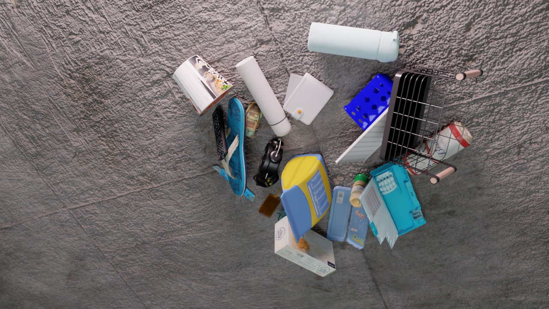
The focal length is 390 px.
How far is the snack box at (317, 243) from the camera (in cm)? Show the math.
Edge pixels: (274, 231), (335, 265)
Physical span ≈ 21.0 cm
Span in the image = sqrt((335 - 274)^2 + (265 - 231)^2) = 70 px
Depth = focal length * physical span / span in the image = 390 * 21.0 / 70 = 117.0 cm
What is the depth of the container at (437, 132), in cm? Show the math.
Edge pixels: (449, 71), (430, 182)
Physical span ≈ 25.1 cm
Span in the image = sqrt((449 - 430)^2 + (182 - 71)^2) = 113 px
Depth = focal length * physical span / span in the image = 390 * 25.1 / 113 = 86.6 cm
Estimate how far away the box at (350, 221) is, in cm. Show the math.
Edge pixels: (348, 187), (348, 243)
Physical span ≈ 17.1 cm
Span in the image = 243 - 187 = 56 px
Depth = focal length * physical span / span in the image = 390 * 17.1 / 56 = 119.1 cm
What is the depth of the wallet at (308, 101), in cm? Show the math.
Edge pixels: (290, 75), (327, 102)
Physical span ≈ 11.8 cm
Span in the image = sqrt((327 - 290)^2 + (102 - 75)^2) = 46 px
Depth = focal length * physical span / span in the image = 390 * 11.8 / 46 = 100.0 cm
